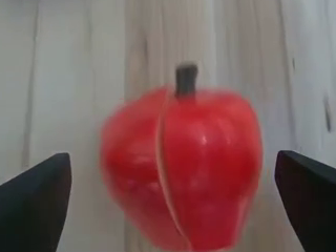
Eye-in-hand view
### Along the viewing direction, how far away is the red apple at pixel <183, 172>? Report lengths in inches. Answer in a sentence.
Relative to the camera, the red apple at pixel <183, 172> sits at a depth of 4.1 inches.

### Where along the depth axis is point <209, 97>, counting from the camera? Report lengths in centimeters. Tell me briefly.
Measured from the camera, point <209, 97> is 12.0 centimeters away.

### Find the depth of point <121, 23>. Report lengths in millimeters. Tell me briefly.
Along the camera's viewing axis, point <121, 23> is 166 millimeters out.

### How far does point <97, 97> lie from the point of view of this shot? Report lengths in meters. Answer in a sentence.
The estimated depth of point <97, 97> from the camera is 0.160 meters.

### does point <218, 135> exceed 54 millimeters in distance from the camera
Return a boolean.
true

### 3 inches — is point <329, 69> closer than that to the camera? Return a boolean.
false

